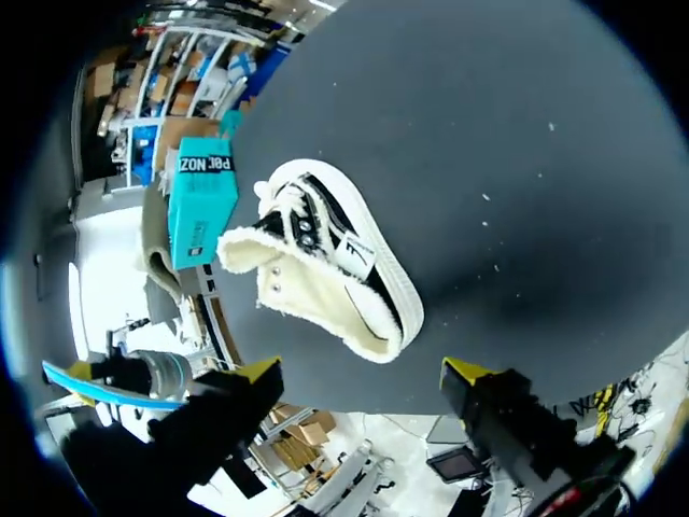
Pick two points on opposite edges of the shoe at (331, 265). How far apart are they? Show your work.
Real span ≈ 13.2 cm
Edges: (281, 313), (376, 223)
Apparent span = √((376 - 281)² + (313 - 223)²) = 131 px
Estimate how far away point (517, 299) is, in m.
0.159
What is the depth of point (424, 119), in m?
0.177
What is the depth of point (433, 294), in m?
0.211
